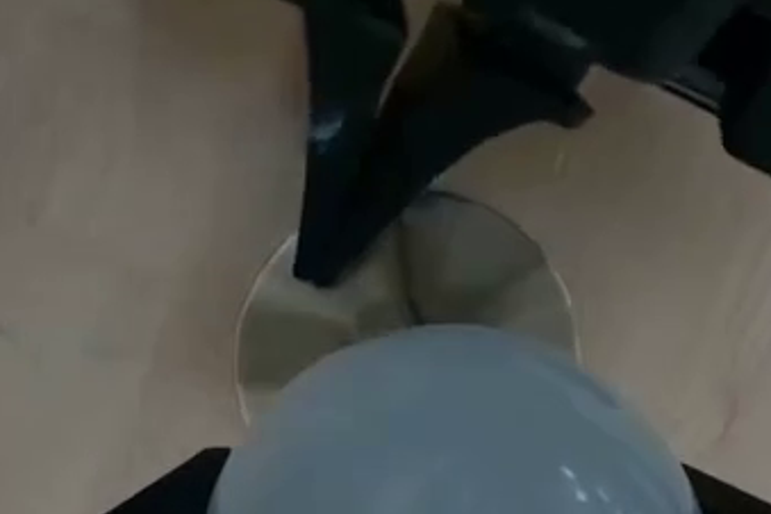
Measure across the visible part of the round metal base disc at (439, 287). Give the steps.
Physical size: about 9.4 cm
Edge pixels: (239, 327), (549, 266)
Size in the image = sqrt((549 - 239)^2 + (327 - 266)^2) = 316 px
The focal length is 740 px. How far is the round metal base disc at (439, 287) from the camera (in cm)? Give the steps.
Depth = focal length * physical size / size in the image = 740 * 9.4 / 316 = 22.0 cm
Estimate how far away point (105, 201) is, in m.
0.208
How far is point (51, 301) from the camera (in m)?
0.211
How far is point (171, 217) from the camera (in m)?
0.210
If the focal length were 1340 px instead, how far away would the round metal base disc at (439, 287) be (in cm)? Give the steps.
Depth = focal length * physical size / size in the image = 1340 * 9.4 / 316 = 39.9 cm
